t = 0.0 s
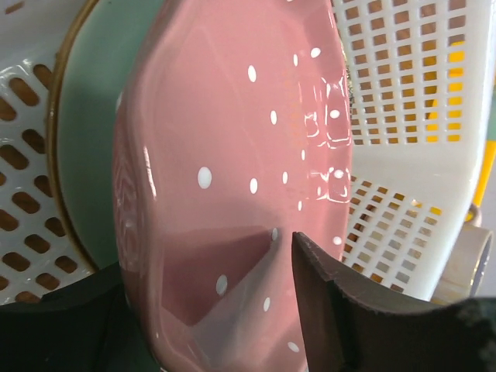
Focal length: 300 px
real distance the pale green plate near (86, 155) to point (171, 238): 6.1 centimetres
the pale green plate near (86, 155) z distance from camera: 12.7 centimetres
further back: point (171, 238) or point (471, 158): point (471, 158)
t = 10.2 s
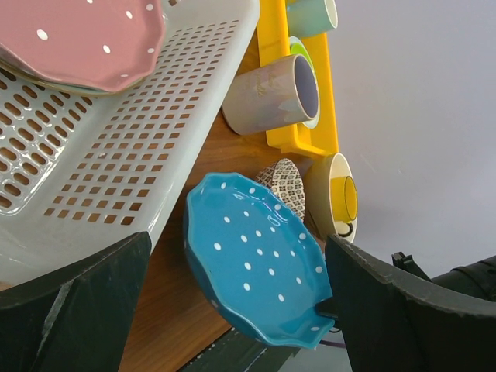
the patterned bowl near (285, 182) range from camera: 44.7 centimetres
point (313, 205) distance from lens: 53.8 centimetres
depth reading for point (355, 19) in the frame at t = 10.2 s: 81.1 centimetres
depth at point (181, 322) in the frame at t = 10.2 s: 32.5 centimetres
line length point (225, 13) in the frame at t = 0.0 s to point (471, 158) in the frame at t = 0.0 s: 21.0 centimetres
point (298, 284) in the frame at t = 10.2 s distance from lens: 32.8 centimetres
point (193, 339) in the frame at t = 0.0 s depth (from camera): 10.7 centimetres
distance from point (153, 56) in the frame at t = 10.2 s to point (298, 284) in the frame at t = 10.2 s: 26.9 centimetres
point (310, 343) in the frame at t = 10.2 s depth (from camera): 25.7 centimetres
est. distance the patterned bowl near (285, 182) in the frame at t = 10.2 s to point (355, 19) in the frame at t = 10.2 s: 62.2 centimetres
